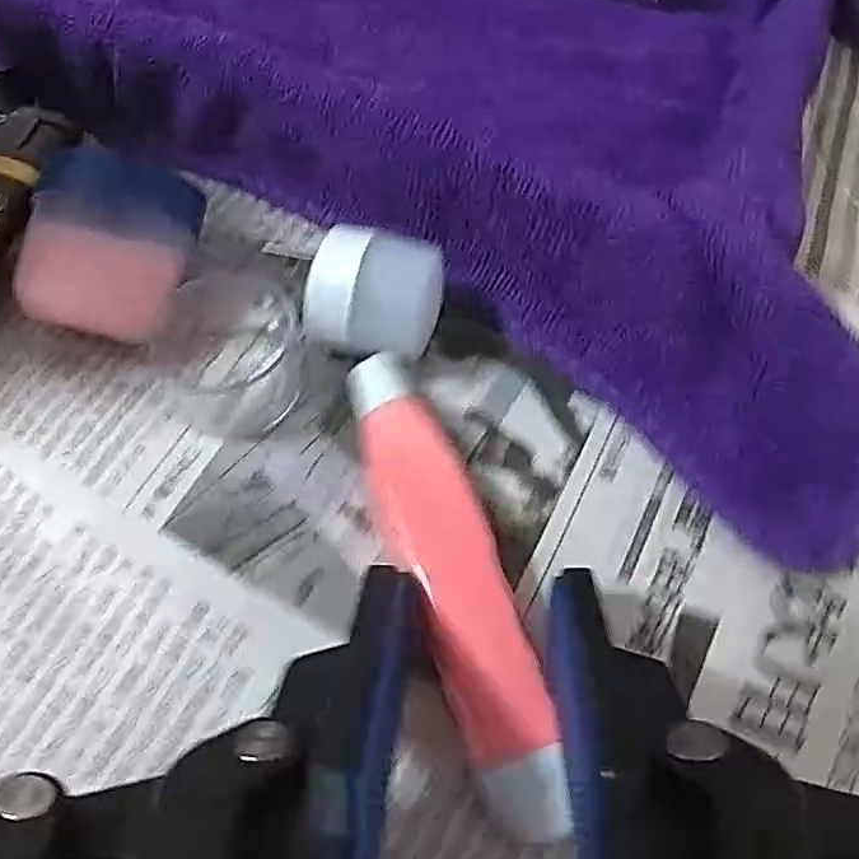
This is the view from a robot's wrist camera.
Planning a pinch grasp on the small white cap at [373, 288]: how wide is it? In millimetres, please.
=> Approx. 25 mm.
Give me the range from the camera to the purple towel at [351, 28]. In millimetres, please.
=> Approx. 207 mm.
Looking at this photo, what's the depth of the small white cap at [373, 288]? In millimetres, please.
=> Approx. 136 mm.
